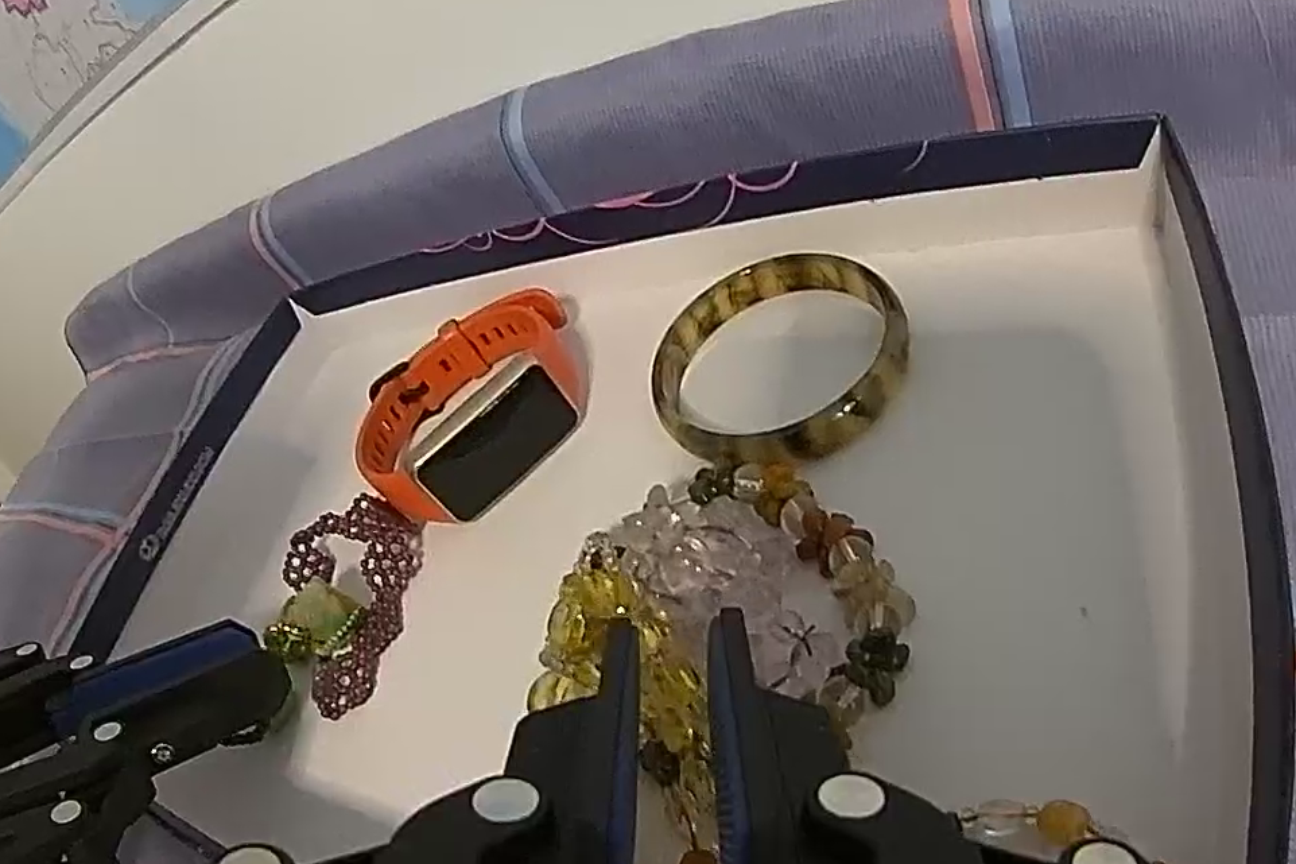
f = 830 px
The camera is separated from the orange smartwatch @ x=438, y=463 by 193 mm.
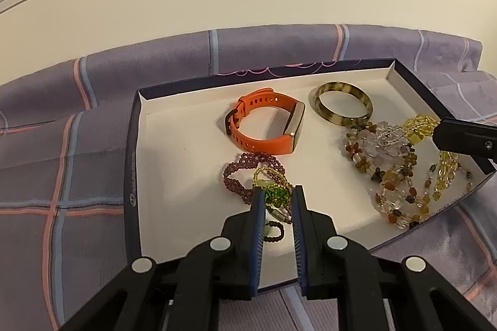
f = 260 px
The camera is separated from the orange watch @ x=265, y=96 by 237 mm.
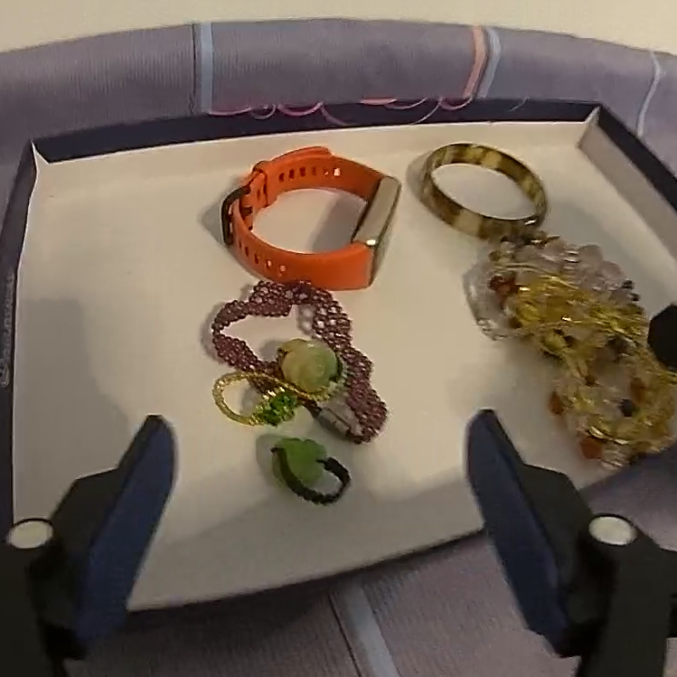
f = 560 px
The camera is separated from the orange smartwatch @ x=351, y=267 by 189 mm.
